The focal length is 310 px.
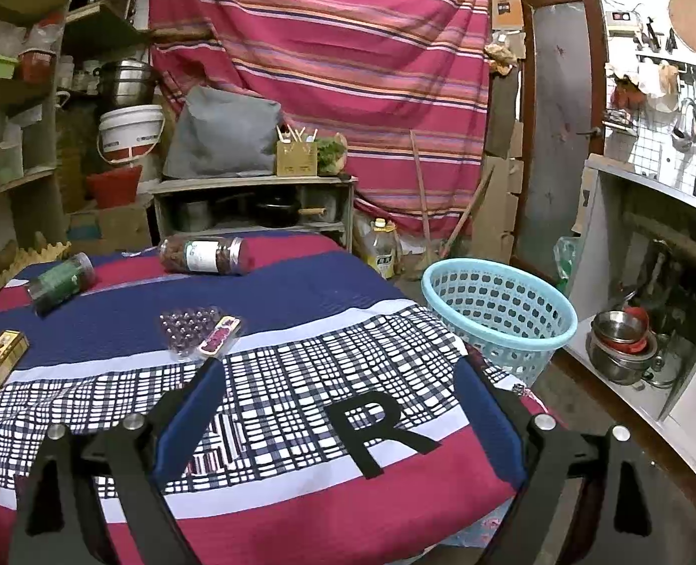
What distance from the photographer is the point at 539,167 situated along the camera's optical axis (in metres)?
1.477

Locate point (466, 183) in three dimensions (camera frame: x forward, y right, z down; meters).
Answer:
(1.764, 0.749, -0.617)

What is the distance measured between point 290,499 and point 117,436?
0.151 meters

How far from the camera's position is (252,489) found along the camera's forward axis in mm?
169

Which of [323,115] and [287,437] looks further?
[323,115]

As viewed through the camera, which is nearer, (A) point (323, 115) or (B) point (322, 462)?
(B) point (322, 462)

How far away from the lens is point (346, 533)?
0.145 metres

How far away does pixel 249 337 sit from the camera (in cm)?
32.8

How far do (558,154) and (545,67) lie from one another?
557mm

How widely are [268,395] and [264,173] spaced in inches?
39.47

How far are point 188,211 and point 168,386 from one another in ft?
3.285

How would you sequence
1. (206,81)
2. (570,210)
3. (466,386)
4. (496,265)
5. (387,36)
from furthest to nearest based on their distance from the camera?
(570,210)
(387,36)
(206,81)
(496,265)
(466,386)

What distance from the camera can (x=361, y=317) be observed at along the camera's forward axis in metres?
0.365

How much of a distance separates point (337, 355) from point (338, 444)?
0.343ft

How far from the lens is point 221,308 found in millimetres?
363

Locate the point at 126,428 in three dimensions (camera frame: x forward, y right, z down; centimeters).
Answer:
(6.1, -6.0, 4.1)

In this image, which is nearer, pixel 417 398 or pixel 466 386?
pixel 466 386

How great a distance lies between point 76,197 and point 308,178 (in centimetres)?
92.8

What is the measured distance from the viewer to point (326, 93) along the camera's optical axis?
1278mm

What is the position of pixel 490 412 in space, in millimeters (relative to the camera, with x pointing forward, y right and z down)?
(81, 43, 40)

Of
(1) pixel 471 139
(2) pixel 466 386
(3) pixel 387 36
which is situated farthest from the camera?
(1) pixel 471 139

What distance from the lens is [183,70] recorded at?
1028mm

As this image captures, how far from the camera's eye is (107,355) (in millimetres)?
263
